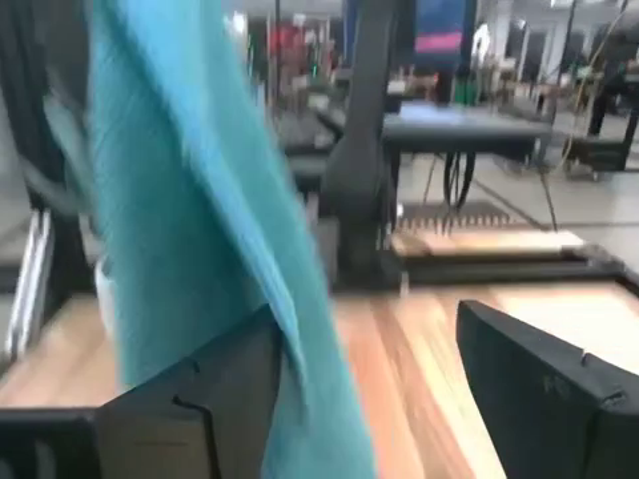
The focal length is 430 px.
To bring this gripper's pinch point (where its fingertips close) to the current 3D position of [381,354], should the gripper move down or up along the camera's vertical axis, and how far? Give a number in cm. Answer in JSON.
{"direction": "down", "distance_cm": 10.0}

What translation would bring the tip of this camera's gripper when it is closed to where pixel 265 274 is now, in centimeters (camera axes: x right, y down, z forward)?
(-2.6, -1.1, -1.0)

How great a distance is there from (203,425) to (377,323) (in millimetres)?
450

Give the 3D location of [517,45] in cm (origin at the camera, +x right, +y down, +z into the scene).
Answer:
(208.9, -204.7, 448.6)

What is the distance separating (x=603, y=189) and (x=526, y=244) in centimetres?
427.5

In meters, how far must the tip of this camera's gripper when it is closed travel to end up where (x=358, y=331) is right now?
0.382

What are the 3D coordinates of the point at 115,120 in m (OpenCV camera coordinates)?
(-0.045, -0.026, 0.095)

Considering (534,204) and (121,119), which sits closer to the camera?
(121,119)

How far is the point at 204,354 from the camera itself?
0.075 meters

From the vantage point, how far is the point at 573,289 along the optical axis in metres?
0.571

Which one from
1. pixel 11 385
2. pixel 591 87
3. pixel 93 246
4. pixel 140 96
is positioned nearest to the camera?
pixel 140 96

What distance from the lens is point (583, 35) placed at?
13.944 feet

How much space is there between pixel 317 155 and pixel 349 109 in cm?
36.1

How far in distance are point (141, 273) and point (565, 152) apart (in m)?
5.240

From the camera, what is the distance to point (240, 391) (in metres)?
0.073

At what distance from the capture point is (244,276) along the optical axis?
0.107 m

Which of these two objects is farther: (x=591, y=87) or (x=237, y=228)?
(x=591, y=87)

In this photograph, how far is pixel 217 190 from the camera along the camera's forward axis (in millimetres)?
97

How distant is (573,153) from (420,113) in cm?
408.2

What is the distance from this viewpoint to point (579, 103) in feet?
14.648

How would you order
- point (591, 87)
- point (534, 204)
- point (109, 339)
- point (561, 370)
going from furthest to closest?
1. point (591, 87)
2. point (534, 204)
3. point (109, 339)
4. point (561, 370)

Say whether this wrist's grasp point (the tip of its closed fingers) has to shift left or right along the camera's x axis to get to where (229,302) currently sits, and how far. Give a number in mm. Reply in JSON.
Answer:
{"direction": "left", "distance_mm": 36}

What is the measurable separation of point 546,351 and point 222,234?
73 millimetres

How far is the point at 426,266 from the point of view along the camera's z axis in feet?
1.959

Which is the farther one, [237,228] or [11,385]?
[11,385]

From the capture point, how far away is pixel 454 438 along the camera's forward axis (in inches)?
13.64

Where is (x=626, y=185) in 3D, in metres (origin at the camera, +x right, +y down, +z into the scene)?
(3.078, -0.541, 4.215)
